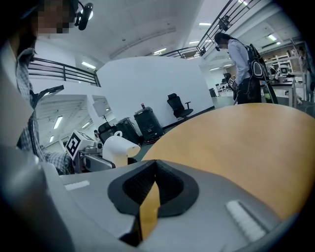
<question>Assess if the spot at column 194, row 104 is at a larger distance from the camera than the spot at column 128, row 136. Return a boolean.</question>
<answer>True</answer>
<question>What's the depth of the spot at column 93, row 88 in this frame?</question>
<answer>2.10 m.</answer>
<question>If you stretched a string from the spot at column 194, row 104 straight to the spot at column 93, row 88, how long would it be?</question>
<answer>3.82 m.</answer>
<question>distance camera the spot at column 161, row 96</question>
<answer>2.55 m.</answer>
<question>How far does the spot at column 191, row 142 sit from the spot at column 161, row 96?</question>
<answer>2.44 m.</answer>
